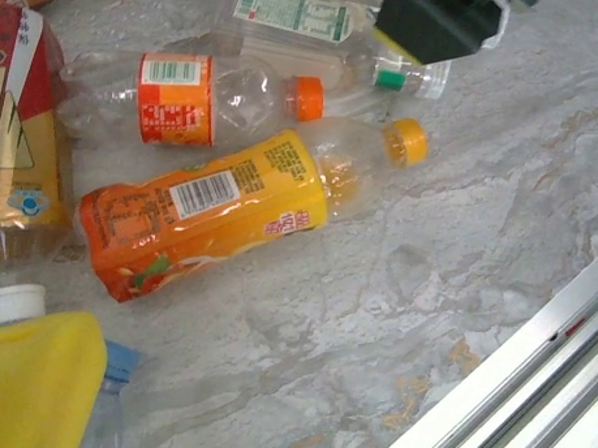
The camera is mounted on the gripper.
> Which direction, right or left as seen by the camera, moves the white cap @ x=14, y=304 horizontally farther from the orange-filled bottle @ x=154, y=232?
left
> Turning the picture a quarter turn clockwise, is the orange-filled bottle @ x=154, y=232 then below or above the white cap @ x=14, y=304?
below
